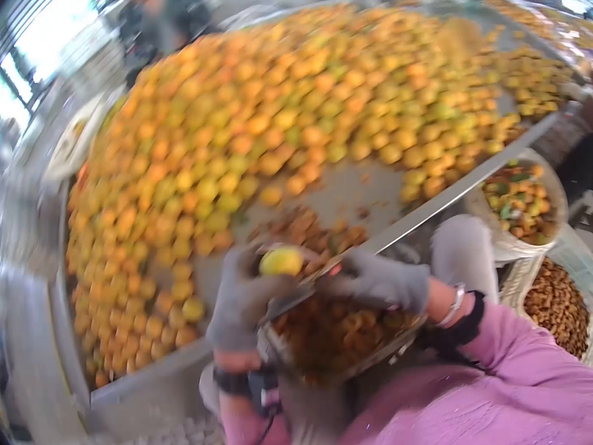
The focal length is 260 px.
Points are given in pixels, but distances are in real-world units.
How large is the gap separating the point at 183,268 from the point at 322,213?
0.30 metres

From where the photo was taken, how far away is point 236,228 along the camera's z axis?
52.2 cm

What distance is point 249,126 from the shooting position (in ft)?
1.68

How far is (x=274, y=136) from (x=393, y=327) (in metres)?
0.49

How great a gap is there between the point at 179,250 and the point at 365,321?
0.43 metres

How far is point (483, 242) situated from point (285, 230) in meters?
0.35

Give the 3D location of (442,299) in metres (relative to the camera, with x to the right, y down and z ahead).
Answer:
(0.172, 0.093, 0.267)

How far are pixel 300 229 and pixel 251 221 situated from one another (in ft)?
0.39

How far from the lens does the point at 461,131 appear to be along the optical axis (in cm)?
45.7

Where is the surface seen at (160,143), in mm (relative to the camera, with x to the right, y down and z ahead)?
(-299, -166, 486)

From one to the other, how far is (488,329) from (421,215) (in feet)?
0.75

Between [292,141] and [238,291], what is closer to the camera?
[238,291]

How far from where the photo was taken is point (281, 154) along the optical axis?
0.52 meters

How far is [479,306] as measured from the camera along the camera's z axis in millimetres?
259

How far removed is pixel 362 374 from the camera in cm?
44.8

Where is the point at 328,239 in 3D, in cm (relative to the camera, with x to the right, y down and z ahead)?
(5.6, 3.0, 45.1)

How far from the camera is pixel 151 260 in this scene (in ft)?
1.67

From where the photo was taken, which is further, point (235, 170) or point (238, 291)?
point (235, 170)

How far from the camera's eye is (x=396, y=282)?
0.909ft

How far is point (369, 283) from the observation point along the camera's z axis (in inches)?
11.03

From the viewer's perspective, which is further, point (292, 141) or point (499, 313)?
point (292, 141)
